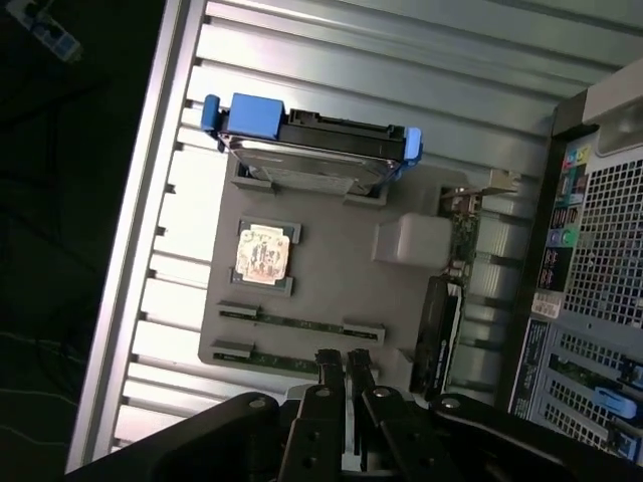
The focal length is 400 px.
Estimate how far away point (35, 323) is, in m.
1.136
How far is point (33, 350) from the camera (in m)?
1.143
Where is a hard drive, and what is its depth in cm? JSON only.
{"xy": [297, 150], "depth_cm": 21.0}
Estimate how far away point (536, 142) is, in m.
0.364
